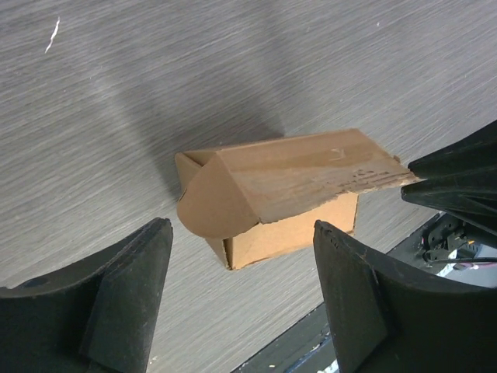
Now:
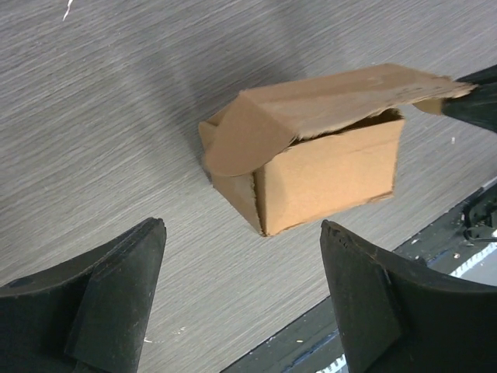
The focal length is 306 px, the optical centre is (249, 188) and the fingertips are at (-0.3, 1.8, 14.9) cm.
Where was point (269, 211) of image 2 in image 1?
[235, 248]
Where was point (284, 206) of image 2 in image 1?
[251, 242]
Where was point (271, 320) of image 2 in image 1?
[244, 346]
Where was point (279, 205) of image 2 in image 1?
[246, 241]
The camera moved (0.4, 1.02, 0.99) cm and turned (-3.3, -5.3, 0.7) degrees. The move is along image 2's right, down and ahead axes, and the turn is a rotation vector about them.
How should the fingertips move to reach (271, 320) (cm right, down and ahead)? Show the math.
In image 1: (244, 346)
Lens distortion: small
With the camera's turn undone = (244, 346) rotated by (3.3, 5.3, -0.7) degrees = (274, 325)
Parallax in y = 325 - 320 = 5 px, too small to triangulate
Depth by eye: about 35.5 cm
Right of the camera = (x - centre x) * depth / focal length = (271 - 249) * 35.5 / 306 = 2.6 cm
Down from the camera = (y - centre y) * depth / focal length = (320 - 188) * 35.5 / 306 = 15.3 cm
From the fingertips = (right, down, depth) - fingertips = (2.6, 15.3, 35.5) - (-0.3, 1.8, 14.9) = (2.9, 13.5, 20.6) cm
Would closing now pinch that exact spot? no
